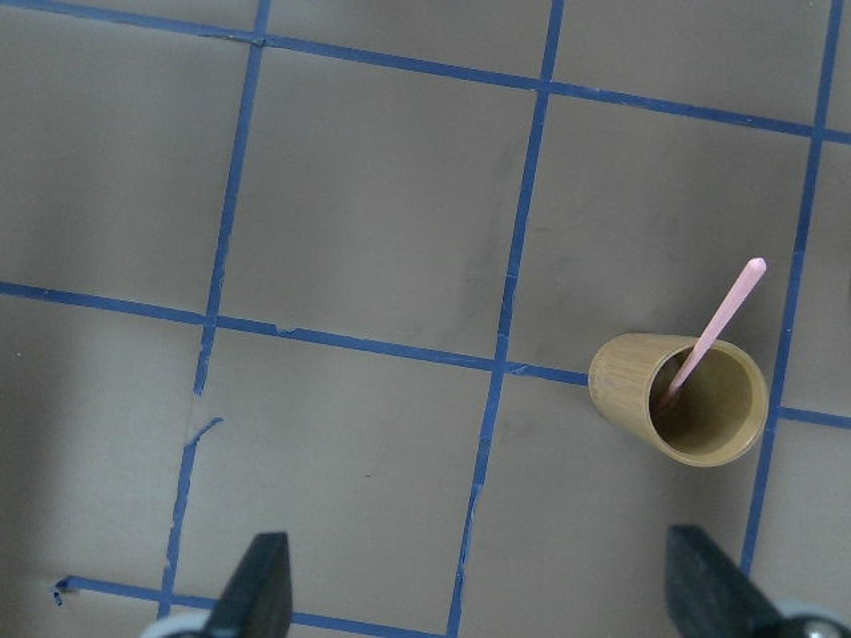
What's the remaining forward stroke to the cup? The along-axis distance from the fingertips to the cup works out to 28.0 cm.
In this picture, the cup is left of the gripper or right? To grasp the cup, the jaws have to slide right.
